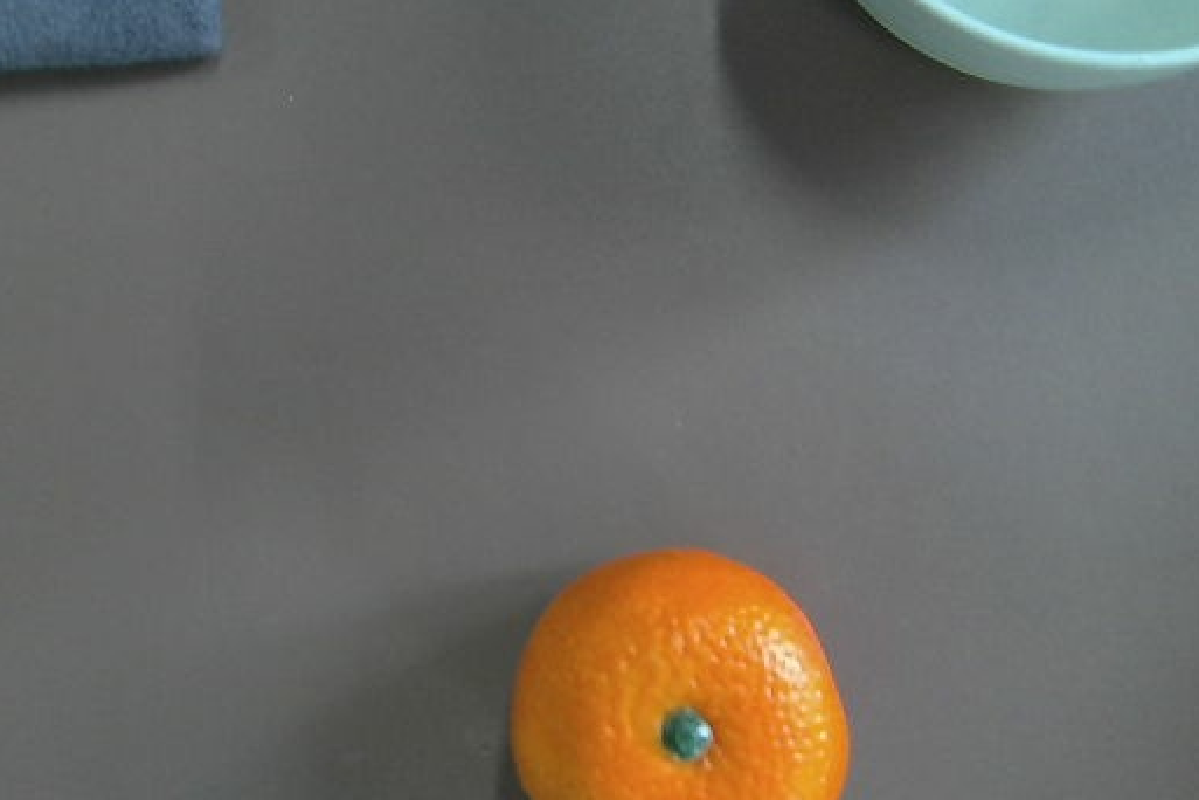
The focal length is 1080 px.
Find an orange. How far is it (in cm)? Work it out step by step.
Pixel: (676, 721)
Opposite edges: (517, 770), (834, 680)
Span in the image = √((834 − 517)² + (770 − 680)²) = 330 px
Real span ≈ 6.4 cm
Depth = focal length × real span ÷ span in the image = 1080 × 6.4 ÷ 330 = 20.9 cm
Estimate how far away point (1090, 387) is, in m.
0.249
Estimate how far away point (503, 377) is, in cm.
25.5
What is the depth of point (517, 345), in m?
0.255
